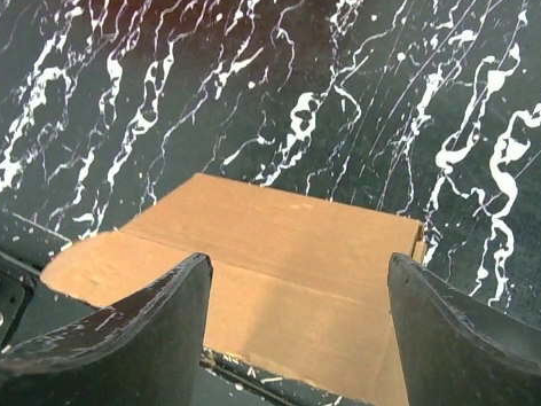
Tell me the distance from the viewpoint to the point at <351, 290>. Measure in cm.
23.1 cm.
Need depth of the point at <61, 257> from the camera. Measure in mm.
The depth is 276 mm.
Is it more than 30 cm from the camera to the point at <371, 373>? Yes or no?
no
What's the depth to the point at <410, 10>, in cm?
Somewhere near 38.9 cm.
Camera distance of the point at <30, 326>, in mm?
It's about 419 mm away.
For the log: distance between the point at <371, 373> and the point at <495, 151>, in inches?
roughly 8.7 in
